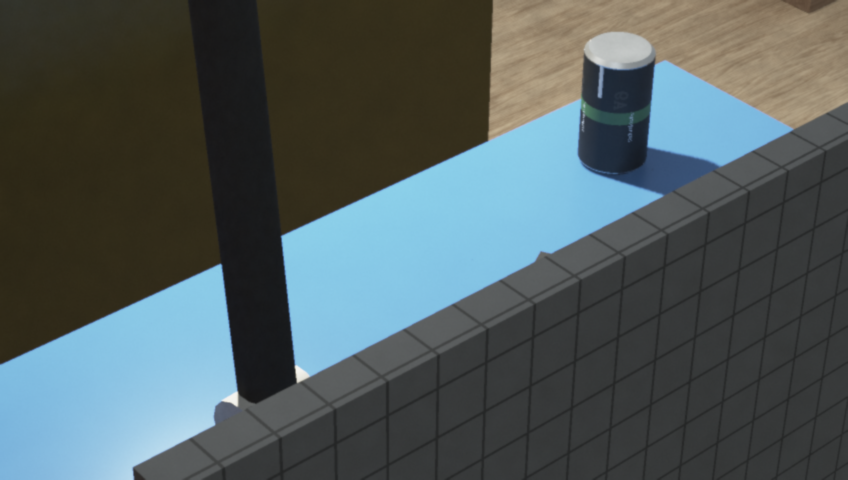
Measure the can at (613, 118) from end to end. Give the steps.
True span ≈ 13.4 cm
Edge pixels: (609, 174), (621, 32)
Apparent span = √((621 − 609)² + (174 − 32)²) = 143 px
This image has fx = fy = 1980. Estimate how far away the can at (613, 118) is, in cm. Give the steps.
Distance = focal length × true span / apparent span = 1980 × 13.4 / 143 = 185.5 cm
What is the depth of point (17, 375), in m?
1.62
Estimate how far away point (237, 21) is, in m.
1.23
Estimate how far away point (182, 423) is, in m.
1.57
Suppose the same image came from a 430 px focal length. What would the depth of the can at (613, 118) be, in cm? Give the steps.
Distance = focal length × true span / apparent span = 430 × 13.4 / 143 = 40.3 cm
